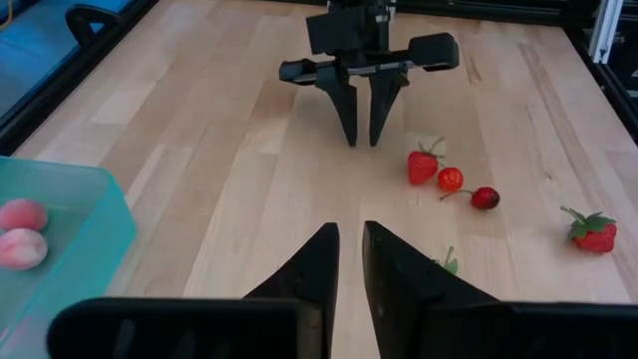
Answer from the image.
Along the gripper's pointing direction, the teal tupperware lies ahead of the fingertips by 11.3 cm.
Projected onto the approach axis, the distance from the fingertips to the small red fruit at pixel (x=451, y=176) comes to 21.6 cm.
To be level with the small red strawberry at pixel (x=592, y=232), the gripper must still advance 15.8 cm.
Horizontally, the teal tupperware is offset from the gripper to the left.
Relative to the gripper, the small red strawberry at pixel (x=592, y=232) is on the right.
The off-center distance of the small red fruit at pixel (x=451, y=176) from the gripper centerline is 12.1 cm right.
